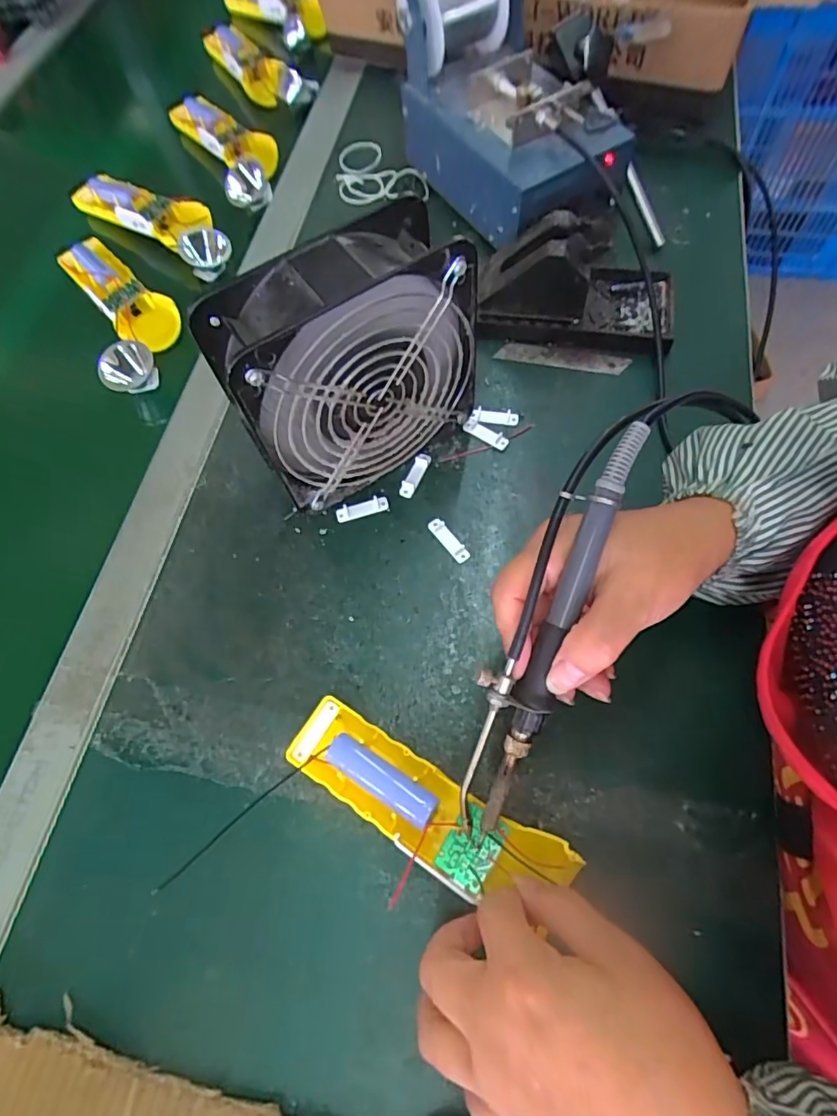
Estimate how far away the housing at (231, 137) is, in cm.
57.3
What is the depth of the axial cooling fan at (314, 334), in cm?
34.1
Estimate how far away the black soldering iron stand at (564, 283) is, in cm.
41.9
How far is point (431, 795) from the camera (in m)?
0.277
